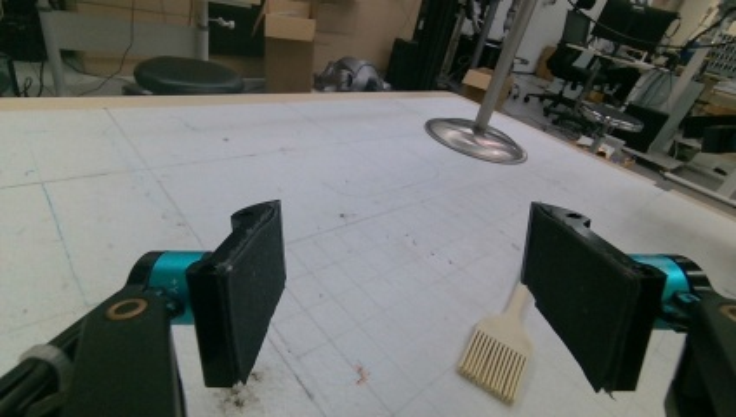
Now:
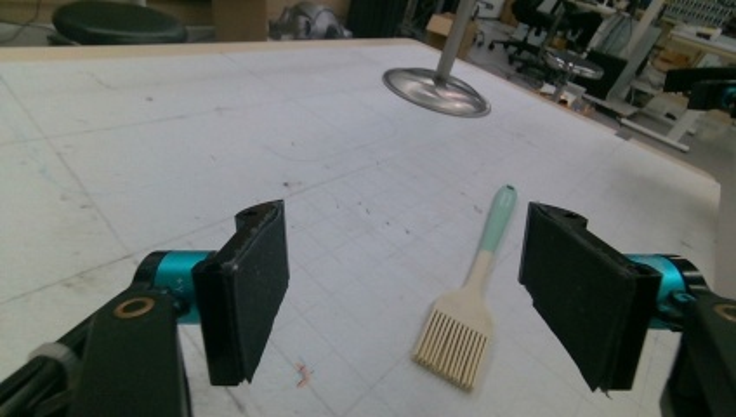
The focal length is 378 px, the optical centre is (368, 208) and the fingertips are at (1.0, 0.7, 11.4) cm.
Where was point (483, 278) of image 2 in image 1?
[522, 307]
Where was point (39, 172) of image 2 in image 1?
[144, 195]
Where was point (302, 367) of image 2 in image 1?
[360, 368]
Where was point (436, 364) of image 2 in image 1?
[479, 376]
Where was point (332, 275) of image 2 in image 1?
[384, 294]
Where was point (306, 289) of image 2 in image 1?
[362, 304]
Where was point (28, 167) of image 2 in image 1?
[137, 191]
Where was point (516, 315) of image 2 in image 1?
[553, 342]
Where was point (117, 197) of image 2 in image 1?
[204, 218]
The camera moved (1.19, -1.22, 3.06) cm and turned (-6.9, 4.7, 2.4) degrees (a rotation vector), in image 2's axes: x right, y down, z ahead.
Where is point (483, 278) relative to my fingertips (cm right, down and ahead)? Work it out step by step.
Match in image 1: (522, 307)
Lens distortion: small
Without the rotation = (522, 307) rotated by (6.9, -4.7, -2.4) degrees = (487, 252)
Parallax in y = 252 - 278 = -26 px
Pixels from centre = 252 - 208 = 44 px
Depth = (focal length * move down - pixels from centre * move ahead) / parallax = (378 * (-1.22) - 44 * 3.06) / (-26) = (-461.16 - 134.64) / (-26) = -595.8 / (-26) = 22.9 cm
Right of the camera = (x - centre x) * depth / focal length = (483 - 368) * 22.9 / 378 = 7.0 cm
Down from the camera = (y - centre y) * depth / focal length = (278 - 208) * 22.9 / 378 = 4.2 cm
Offset = (right, down, depth) - fingertips = (7.0, 4.2, 22.9) - (1.0, 0.7, 11.4) = (6.0, 3.5, 11.5) cm
Would the fingertips close on that exact spot? no
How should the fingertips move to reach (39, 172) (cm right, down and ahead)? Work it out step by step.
Match in image 1: (144, 195)
Lens distortion: small
Without the rotation = (144, 195) rotated by (6.9, -4.7, -2.4) degrees = (96, 158)
Parallax in x = 96 - 39 = 57 px
Pixels from centre = 96 - 368 = -272 px
Depth = (focal length * move right - pixels from centre * move ahead) / parallax = (378 * 1.19 - (-272) * 3.06) / 57 = (449.82 - (-832.32)) / 57 = 1282.14 / 57 = 22.5 cm
Right of the camera: about -19.8 cm
Down from the camera: about -2.1 cm
Offset = (right, down, depth) - fingertips = (-19.8, -2.1, 22.5) - (1.0, 0.7, 11.4) = (-20.8, -2.8, 11.1) cm
Would the fingertips close on that exact spot? no
